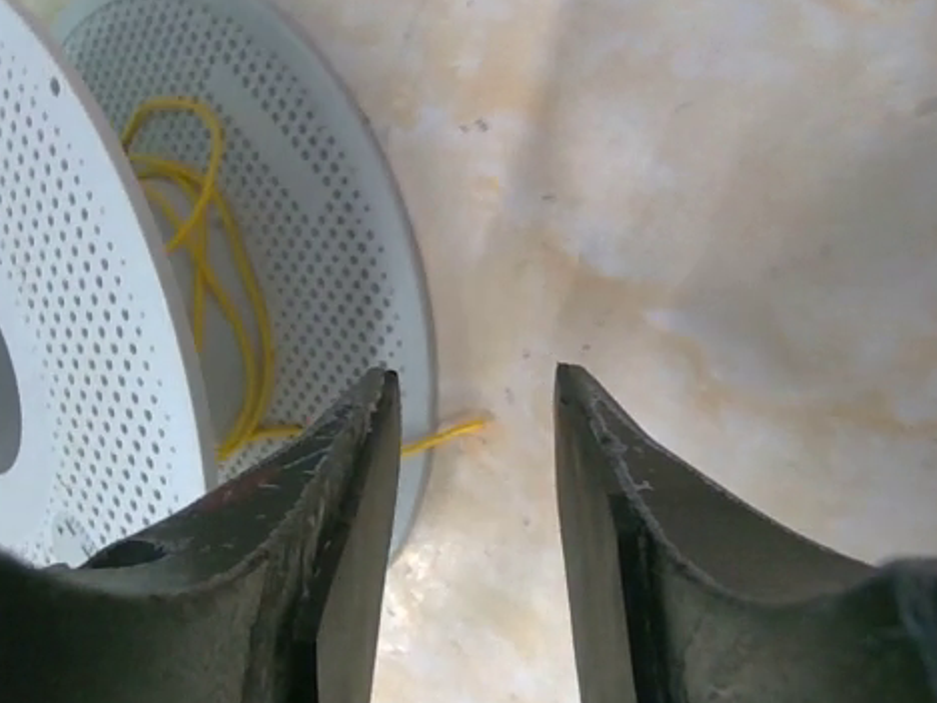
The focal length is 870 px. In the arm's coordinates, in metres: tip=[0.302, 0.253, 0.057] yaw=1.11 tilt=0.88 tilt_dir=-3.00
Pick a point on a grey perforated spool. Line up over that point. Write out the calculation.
Grey perforated spool: at (165, 35)
Going straight down, the gripper lands at: (587, 333)
Gap right in the picture ≈ -0.136 m
Gap up in the picture ≈ 0.065 m
Picture right, in the arm's axes = (cos(yaw), sin(yaw)) = (cos(1.11), sin(1.11)) = (0.445, 0.896)
Picture up, in the arm's axes = (-sin(yaw), cos(yaw)) = (-0.896, 0.445)
Move = gap right × picture right + gap up × picture up = -0.136 × (0.445, 0.896) + 0.065 × (-0.896, 0.445) = (-0.119, -0.093) m
New position = tip + move = (0.302, 0.253) + (-0.119, -0.093) = (0.183, 0.160) m
Distance to move = √((-0.119)² + (-0.093)²) = 0.151 m
Lined up already (within 0.02 m)? 0.151 ≥ 0.02, so no
